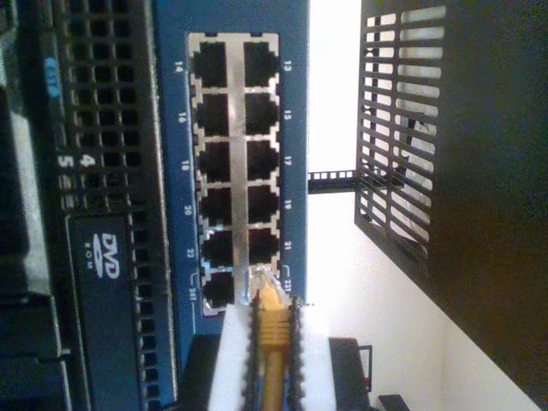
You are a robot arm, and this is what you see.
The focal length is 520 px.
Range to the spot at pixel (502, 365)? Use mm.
333 mm
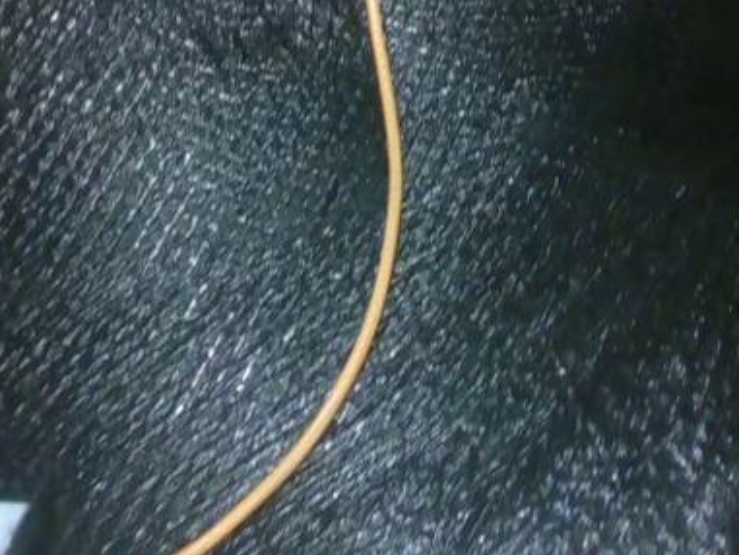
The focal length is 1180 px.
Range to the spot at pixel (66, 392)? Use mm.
494 mm
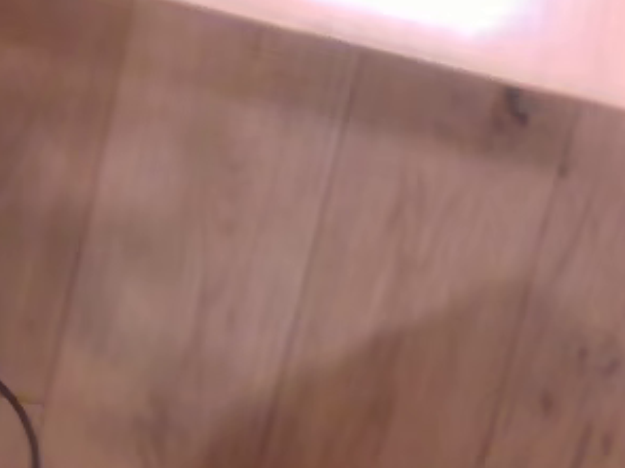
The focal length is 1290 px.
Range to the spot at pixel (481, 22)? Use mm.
373 mm
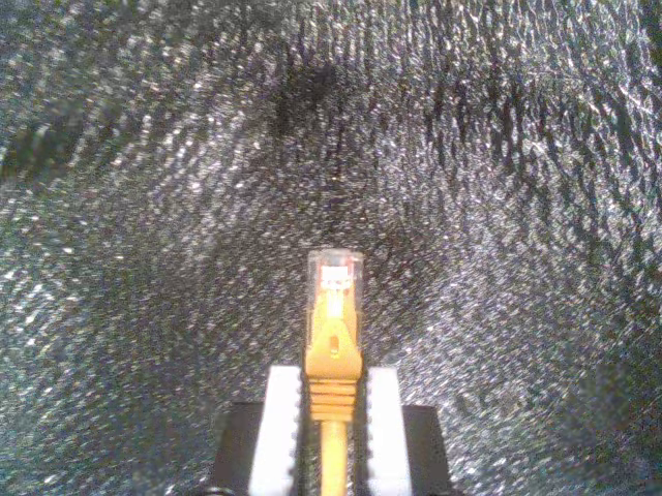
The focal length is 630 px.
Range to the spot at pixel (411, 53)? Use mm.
350 mm
